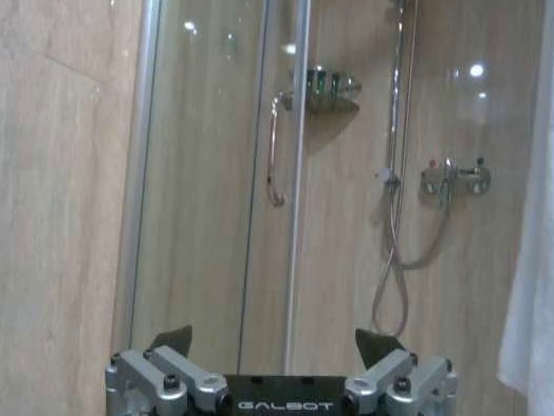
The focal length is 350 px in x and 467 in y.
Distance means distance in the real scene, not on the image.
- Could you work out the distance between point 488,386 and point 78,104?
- Looks like 127.5 cm.
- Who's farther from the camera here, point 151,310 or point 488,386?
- Farther: point 488,386
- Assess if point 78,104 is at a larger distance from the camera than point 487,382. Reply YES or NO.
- NO
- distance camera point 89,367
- Depth: 77.0 cm.
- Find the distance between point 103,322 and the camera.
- I'd estimate 79.4 cm.
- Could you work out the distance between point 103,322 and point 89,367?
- Close to 8.2 cm.
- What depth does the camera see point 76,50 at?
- 73.4 cm or so.
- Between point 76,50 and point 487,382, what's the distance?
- Around 131.4 cm.
